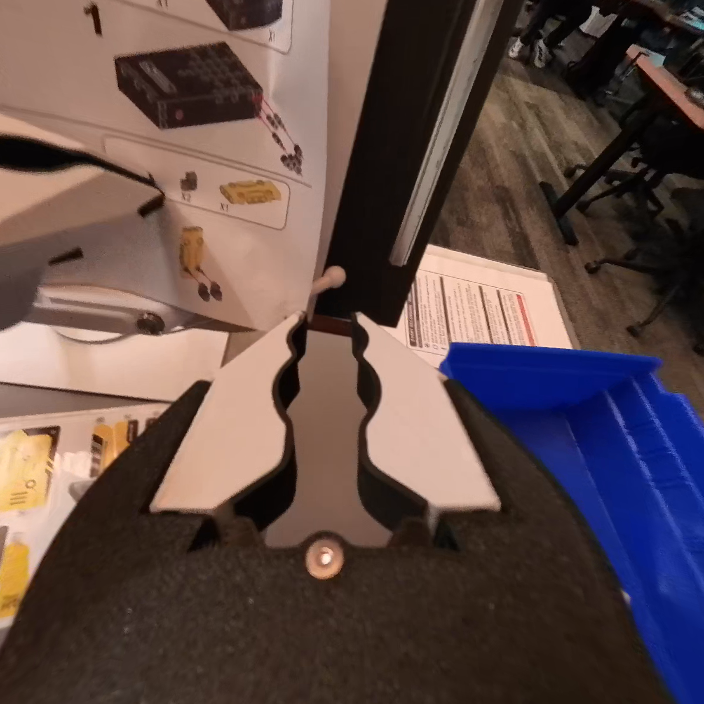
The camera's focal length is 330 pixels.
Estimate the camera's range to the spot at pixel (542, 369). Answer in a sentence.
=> In this image, the depth of the spot at pixel (542, 369) is roughly 29.5cm.
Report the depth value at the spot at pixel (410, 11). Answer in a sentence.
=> The distance between the camera and the spot at pixel (410, 11) comes out to 10.4cm.
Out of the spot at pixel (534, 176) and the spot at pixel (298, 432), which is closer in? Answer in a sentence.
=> Looking at the spot at pixel (534, 176) and the spot at pixel (298, 432), what sits nearer the lens is the spot at pixel (298, 432).
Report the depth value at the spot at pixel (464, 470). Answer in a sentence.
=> Along the camera's viewing axis, the spot at pixel (464, 470) is 7.2cm out.
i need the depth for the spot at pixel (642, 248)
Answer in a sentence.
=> The spot at pixel (642, 248) has a depth from the camera of 218.4cm.
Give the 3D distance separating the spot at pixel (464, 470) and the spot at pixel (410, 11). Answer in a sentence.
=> The direct distance between the spot at pixel (464, 470) and the spot at pixel (410, 11) works out to 13.5cm.
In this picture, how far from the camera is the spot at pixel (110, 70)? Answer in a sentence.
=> The camera is separated from the spot at pixel (110, 70) by 10.3cm.
